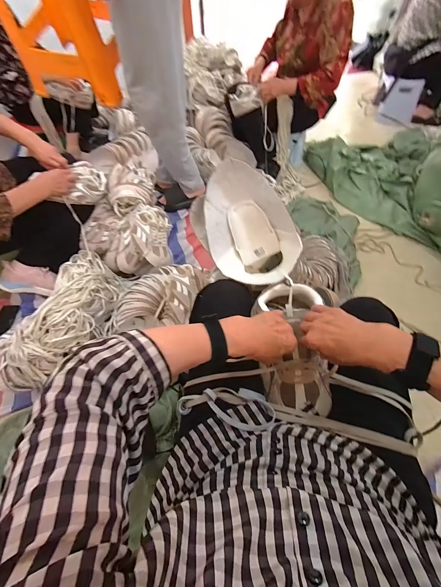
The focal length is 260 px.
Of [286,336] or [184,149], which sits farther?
[184,149]

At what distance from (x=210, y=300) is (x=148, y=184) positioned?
0.740 meters

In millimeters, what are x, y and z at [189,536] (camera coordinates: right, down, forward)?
(-28, 218, 233)

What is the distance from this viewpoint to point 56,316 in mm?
740

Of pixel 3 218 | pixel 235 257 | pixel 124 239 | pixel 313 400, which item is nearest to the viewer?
pixel 313 400

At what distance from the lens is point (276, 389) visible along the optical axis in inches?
18.55

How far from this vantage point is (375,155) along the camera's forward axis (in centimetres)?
166.5

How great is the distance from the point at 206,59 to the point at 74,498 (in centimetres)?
232.7

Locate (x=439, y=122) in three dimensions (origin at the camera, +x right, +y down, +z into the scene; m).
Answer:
(1.559, -1.221, 1.854)

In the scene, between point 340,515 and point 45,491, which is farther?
point 340,515

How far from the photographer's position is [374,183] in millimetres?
1468

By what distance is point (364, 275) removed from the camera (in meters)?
1.180

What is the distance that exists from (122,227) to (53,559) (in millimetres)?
1017

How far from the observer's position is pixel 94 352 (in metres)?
0.263

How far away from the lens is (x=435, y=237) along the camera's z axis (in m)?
1.188

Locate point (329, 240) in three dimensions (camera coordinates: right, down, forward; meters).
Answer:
(0.480, -0.234, 1.145)

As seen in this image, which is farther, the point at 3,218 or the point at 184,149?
the point at 184,149

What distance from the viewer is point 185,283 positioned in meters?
0.843

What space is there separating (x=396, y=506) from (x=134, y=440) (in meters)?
0.341

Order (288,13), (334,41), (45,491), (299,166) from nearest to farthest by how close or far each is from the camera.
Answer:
1. (45,491)
2. (334,41)
3. (288,13)
4. (299,166)

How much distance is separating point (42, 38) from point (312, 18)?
124.3 cm

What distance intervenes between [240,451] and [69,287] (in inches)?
27.09

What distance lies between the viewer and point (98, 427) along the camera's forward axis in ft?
0.741
